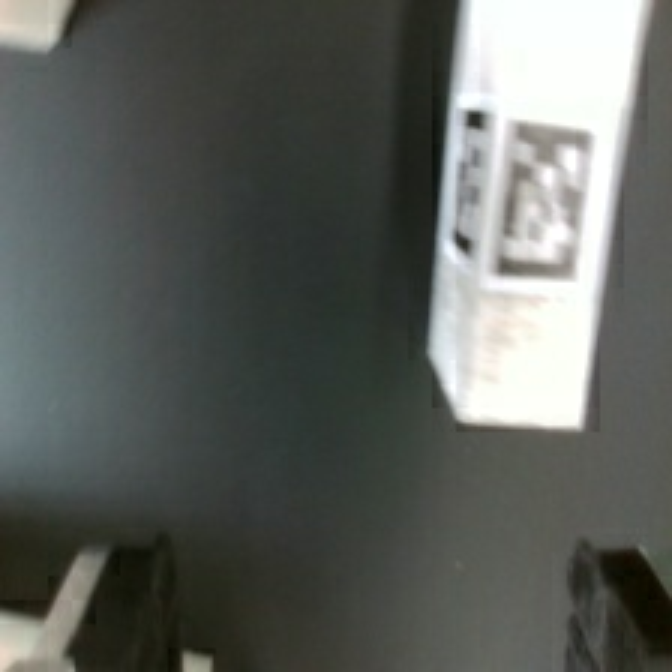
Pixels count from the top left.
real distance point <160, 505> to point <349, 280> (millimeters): 70
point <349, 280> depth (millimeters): 138
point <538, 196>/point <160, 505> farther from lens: point <160, 505>
